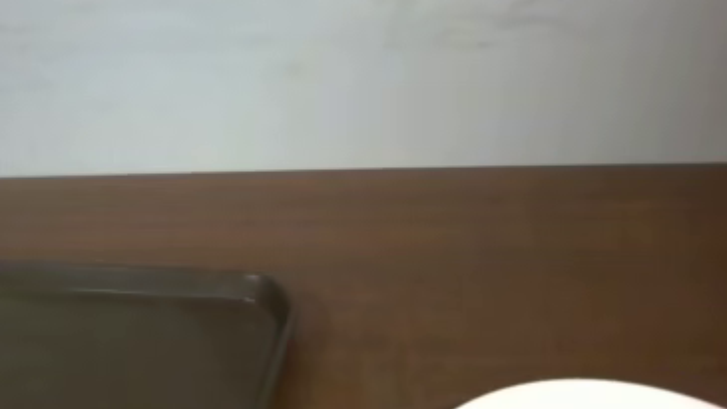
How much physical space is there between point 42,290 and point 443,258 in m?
0.289

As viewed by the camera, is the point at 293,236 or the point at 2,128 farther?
the point at 2,128

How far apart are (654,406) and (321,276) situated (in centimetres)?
22.8

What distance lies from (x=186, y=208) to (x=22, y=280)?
15.6 cm

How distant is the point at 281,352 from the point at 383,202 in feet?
0.743

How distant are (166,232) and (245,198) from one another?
0.083 meters

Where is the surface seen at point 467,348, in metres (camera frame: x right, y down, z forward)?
(0.061, 0.085, 0.384)

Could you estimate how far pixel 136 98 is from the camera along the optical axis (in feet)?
2.011

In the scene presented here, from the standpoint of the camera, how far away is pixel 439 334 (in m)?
0.396

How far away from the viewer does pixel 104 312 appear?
419 millimetres

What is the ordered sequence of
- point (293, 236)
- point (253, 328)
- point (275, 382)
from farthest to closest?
point (293, 236) → point (253, 328) → point (275, 382)

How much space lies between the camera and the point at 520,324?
15.91 inches

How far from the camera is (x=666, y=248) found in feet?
1.589

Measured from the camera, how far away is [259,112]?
2.025 feet

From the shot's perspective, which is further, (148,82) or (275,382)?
(148,82)

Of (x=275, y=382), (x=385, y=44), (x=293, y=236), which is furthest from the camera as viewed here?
(x=385, y=44)

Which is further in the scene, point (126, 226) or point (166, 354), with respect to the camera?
point (126, 226)

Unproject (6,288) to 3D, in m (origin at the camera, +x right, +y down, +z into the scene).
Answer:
(-0.258, 0.060, 0.443)

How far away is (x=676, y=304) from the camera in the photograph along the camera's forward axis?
1.377 feet

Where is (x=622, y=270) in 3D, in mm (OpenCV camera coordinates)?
(177, 46, 457)

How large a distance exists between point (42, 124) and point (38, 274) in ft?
0.776

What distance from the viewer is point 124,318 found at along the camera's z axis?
0.414 meters

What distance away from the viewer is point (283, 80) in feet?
1.981
